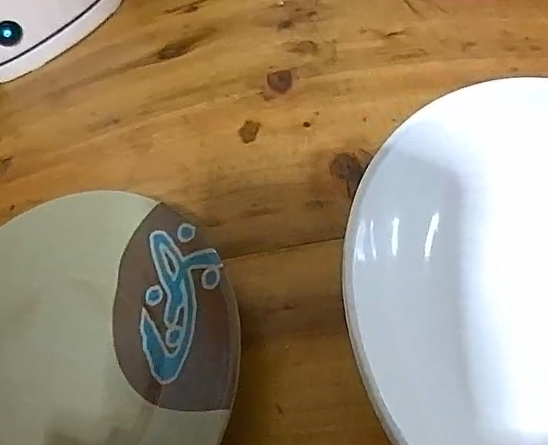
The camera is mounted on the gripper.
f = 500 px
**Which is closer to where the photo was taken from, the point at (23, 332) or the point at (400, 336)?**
The point at (400, 336).

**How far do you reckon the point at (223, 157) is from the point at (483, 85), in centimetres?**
12.0 cm.

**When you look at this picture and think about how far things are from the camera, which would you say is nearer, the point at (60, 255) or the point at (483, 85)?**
The point at (483, 85).

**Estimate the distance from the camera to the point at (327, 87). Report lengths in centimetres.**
22.1 cm.

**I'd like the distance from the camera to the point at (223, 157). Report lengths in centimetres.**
20.8 cm.

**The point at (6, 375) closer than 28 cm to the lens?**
Yes.

